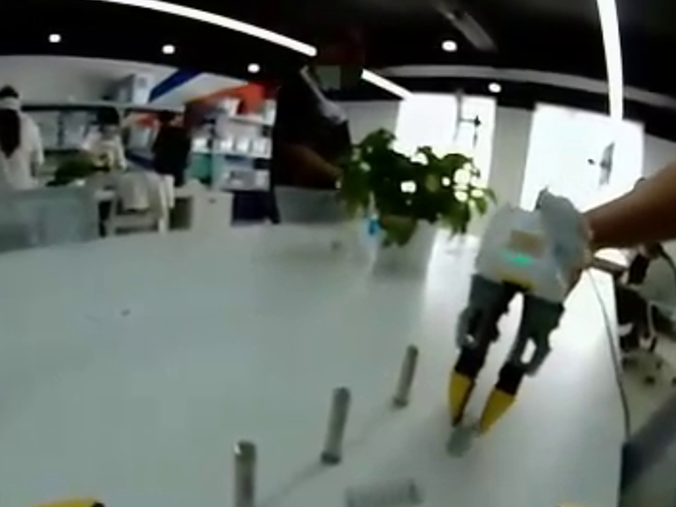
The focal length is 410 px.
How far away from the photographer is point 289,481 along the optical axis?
24.2 cm

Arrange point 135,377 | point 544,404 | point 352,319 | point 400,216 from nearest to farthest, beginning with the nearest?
point 135,377 < point 544,404 < point 352,319 < point 400,216

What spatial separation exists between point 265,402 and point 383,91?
6.289 m

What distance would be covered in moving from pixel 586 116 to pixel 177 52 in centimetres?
534.2

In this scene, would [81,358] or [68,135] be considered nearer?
[81,358]

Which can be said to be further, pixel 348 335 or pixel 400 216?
pixel 400 216

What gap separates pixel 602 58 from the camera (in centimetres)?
359.2

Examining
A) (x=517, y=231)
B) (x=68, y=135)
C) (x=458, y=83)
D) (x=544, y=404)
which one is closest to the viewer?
(x=517, y=231)

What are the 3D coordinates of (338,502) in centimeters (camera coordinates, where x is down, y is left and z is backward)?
(15.9, -0.1, -22.7)

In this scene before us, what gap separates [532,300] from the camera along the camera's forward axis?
0.999 feet

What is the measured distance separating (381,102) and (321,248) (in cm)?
548.8

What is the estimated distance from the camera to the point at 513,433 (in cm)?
32.3

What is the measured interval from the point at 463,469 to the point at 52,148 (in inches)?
208.28

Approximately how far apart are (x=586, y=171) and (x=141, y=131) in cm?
551.8

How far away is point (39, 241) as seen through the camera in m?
0.900

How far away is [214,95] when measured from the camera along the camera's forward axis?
5.085 m

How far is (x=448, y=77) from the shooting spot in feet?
17.703

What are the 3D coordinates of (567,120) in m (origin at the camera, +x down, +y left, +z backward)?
(-1.806, -2.858, -4.396)

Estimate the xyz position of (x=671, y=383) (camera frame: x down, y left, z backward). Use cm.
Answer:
(84.6, -254.5, -220.6)

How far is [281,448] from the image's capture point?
27.7cm

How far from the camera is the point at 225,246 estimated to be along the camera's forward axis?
3.361 feet

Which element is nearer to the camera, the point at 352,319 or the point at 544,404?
the point at 544,404

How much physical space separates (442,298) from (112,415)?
61.4cm
